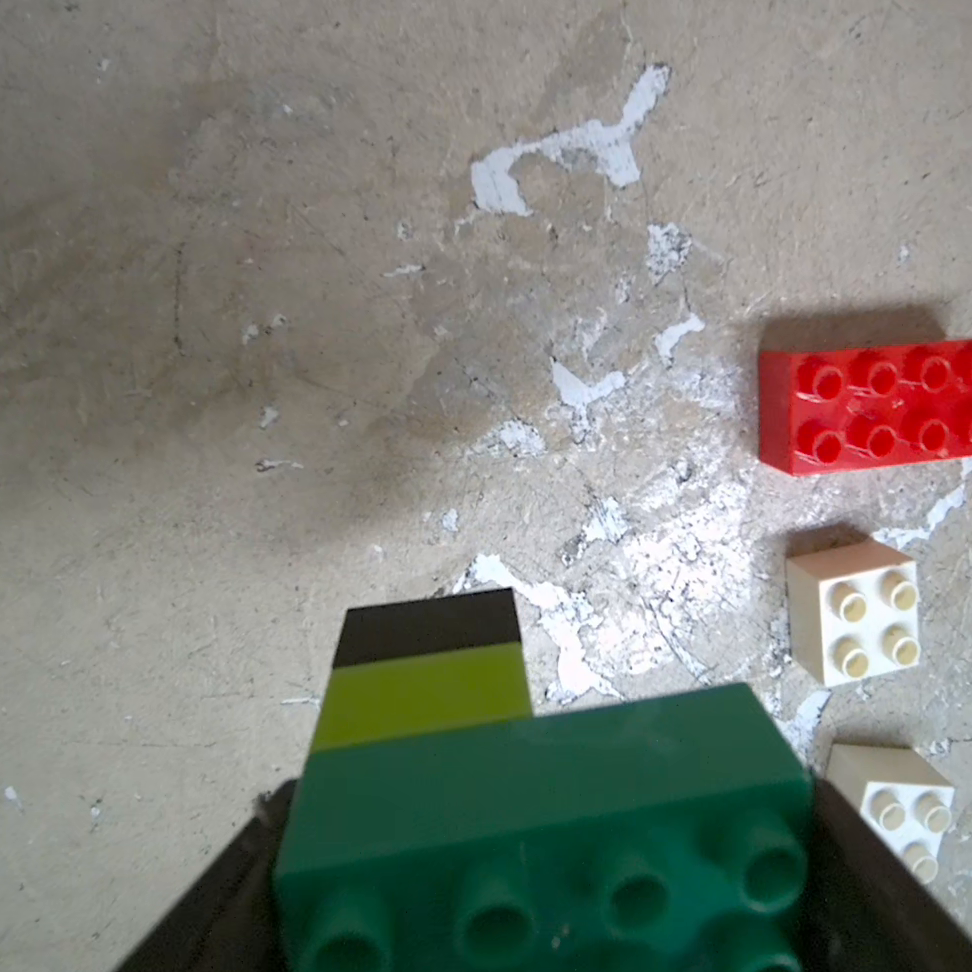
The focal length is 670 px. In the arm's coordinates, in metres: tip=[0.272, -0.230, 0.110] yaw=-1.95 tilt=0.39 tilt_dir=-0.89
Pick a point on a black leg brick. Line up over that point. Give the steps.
Black leg brick: at (427, 633)
Going straight down, the gripper lands at: (564, 819)
Error right in the picture ≈ -0.018 m
Error up in the picture ≈ 0.015 m
Picture right, in the arm's axes = (cos(yaw), sin(yaw)) = (cos(-1.95), sin(-1.95)) = (-0.370, -0.929)
Picture up, in the arm's axes = (-sin(yaw), cos(yaw)) = (0.929, -0.370)
Move = error right · picture right + error up · picture up = -0.018 · (-0.370, -0.929) + 0.015 · (0.929, -0.370) = (0.021, 0.011) m
Goal = tip + move = (0.272, -0.230) + (0.021, 0.011) = (0.293, -0.219) m
Distance to move = √(0.021² + 0.011²) = 0.024 m
Lined up already (within 0.02 m)? 0.024 ≥ 0.02, so no
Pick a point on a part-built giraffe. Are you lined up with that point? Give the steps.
Part-built giraffe: at (506, 784)
Going straight down, the gripper lands at: (564, 819)
Error right in the picture ≈ -0.008 m
Error up in the picture ≈ 0.013 m
Picture right, in the arm's axes = (cos(yaw), sin(yaw)) = (cos(-1.95), sin(-1.95)) = (-0.370, -0.929)
Picture up, in the arm's axes = (-sin(yaw), cos(yaw)) = (0.929, -0.370)
Move = error right · picture right + error up · picture up = -0.008 · (-0.370, -0.929) + 0.013 · (0.929, -0.370) = (0.015, 0.003) m
Goal = tip + move = (0.272, -0.230) + (0.015, 0.003) = (0.287, -0.227) m
Distance to move = √(0.015² + 0.003²) = 0.015 m
Lined up (within 0.02 m)? 0.015 < 0.02, so yes
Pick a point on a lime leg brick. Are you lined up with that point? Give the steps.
Lime leg brick: at (424, 712)
Going straight down, the gripper lands at: (564, 819)
Error right in the picture ≈ -0.018 m
Error up in the picture ≈ 0.013 m
Picture right, in the arm's axes = (cos(yaw), sin(yaw)) = (cos(-1.95), sin(-1.95)) = (-0.370, -0.929)
Picture up, in the arm's axes = (-sin(yaw), cos(yaw)) = (0.929, -0.370)
Move = error right · picture right + error up · picture up = -0.018 · (-0.370, -0.929) + 0.013 · (0.929, -0.370) = (0.019, 0.012) m
Goal = tip + move = (0.272, -0.230) + (0.019, 0.012) = (0.291, -0.218) m
Distance to move = √(0.019² + 0.012²) = 0.022 m
Lined up (within 0.02 m)? 0.022 ≥ 0.02, so no
